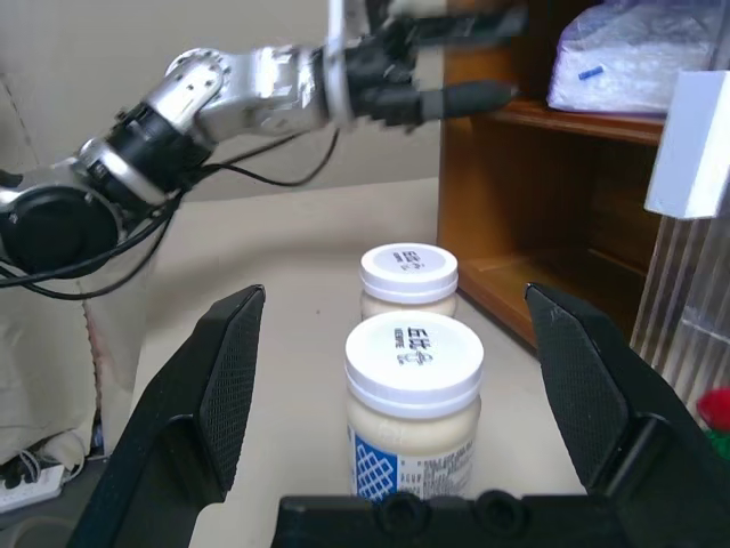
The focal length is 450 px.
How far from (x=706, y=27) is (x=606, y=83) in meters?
0.049

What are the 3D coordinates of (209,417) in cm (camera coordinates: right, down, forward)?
(-2.4, 2.3, 7.1)

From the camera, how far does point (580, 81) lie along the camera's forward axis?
0.877ft

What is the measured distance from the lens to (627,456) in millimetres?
70

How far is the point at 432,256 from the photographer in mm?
269

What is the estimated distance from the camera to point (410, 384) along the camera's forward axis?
0.164m

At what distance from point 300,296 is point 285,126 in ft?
0.513

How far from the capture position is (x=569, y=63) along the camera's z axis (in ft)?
0.881

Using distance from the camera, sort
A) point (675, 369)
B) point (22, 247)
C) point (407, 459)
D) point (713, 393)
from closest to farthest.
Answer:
point (713, 393), point (407, 459), point (675, 369), point (22, 247)

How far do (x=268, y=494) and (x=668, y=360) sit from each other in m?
0.216

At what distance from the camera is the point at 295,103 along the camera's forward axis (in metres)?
0.311

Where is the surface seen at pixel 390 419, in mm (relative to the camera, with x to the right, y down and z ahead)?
(12, 55, 169)

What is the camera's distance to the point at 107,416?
1174 mm

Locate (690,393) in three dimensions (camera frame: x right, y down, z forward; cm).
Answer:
(16.5, 6.0, 21.9)

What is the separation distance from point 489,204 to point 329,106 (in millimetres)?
171

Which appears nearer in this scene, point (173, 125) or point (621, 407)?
point (621, 407)

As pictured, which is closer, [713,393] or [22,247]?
[713,393]

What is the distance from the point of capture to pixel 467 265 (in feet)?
1.339

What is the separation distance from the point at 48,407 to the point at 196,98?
43.72 inches

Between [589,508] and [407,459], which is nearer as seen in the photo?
[589,508]

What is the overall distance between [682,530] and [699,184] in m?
0.172

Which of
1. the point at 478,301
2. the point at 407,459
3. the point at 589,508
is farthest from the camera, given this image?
the point at 478,301

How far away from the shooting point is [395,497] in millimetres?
62
